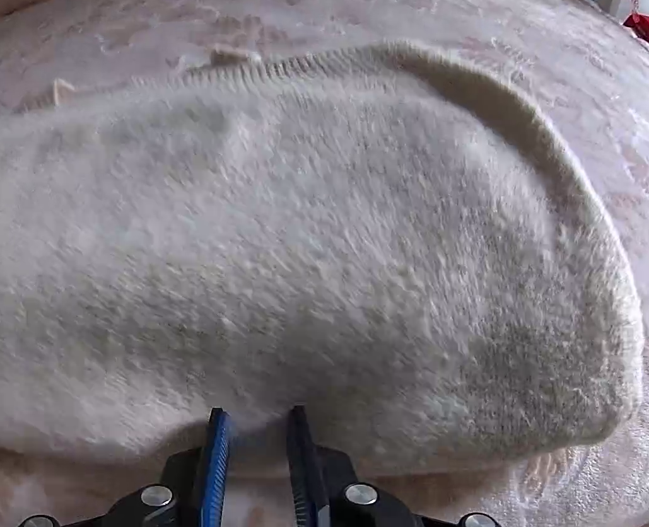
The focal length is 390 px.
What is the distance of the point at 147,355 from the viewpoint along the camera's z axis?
115 mm

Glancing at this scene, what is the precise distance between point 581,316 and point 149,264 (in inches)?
6.35

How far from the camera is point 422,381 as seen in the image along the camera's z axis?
4.61 inches

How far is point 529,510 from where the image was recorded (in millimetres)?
113

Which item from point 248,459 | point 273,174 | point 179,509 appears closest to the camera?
point 179,509

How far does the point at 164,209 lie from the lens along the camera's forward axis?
5.52 inches

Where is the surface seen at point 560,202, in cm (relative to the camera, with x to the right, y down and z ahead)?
(11.1, -3.2, 15.8)

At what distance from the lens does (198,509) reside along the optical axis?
63mm

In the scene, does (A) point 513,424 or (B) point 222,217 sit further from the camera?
(B) point 222,217

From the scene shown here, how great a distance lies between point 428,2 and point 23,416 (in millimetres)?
566

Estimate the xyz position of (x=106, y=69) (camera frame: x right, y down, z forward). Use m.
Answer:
(-0.182, -0.183, 0.279)

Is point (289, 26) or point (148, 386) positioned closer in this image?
point (148, 386)

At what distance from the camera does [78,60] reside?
11.92 inches

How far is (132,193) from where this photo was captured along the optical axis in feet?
0.479

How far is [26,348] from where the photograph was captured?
0.111 m

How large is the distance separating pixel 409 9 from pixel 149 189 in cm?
40.6

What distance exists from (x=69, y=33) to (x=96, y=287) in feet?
1.585

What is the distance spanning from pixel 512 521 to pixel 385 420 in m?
0.071

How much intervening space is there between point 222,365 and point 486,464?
3.80 inches

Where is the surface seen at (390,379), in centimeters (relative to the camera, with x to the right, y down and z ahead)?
(2.1, 3.5, 11.7)

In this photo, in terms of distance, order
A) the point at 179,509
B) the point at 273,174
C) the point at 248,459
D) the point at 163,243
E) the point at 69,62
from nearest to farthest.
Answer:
the point at 179,509 < the point at 248,459 < the point at 163,243 < the point at 273,174 < the point at 69,62

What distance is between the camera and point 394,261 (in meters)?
0.133

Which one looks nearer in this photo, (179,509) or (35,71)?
(179,509)
